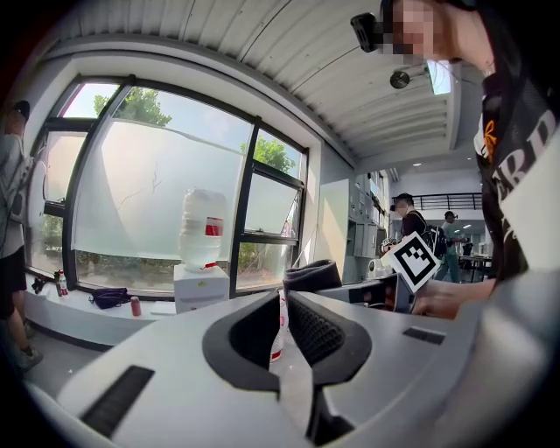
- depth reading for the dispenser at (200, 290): 59 cm
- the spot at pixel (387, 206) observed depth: 534 cm
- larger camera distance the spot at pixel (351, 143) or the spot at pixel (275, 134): The spot at pixel (351, 143)
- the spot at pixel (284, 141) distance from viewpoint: 179 cm
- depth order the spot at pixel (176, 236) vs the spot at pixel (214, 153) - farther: The spot at pixel (214, 153)
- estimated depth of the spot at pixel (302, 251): 184 cm
